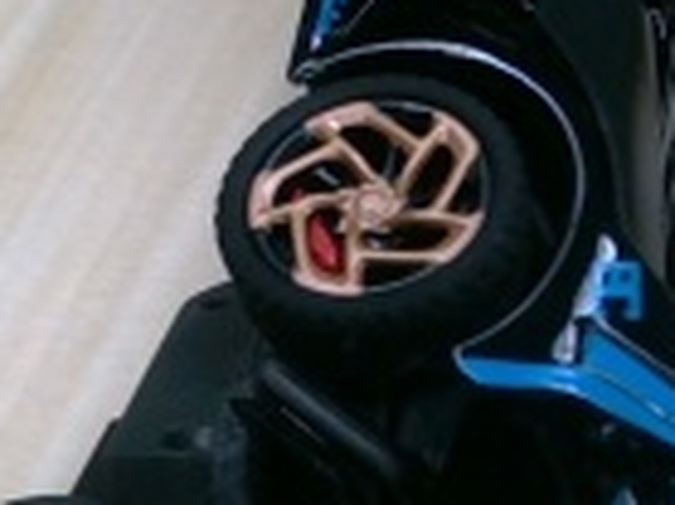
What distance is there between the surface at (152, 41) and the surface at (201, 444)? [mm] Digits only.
113

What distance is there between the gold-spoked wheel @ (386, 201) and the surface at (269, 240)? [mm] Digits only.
10

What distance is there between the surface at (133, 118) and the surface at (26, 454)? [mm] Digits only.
55

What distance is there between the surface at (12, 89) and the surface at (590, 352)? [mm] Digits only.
121

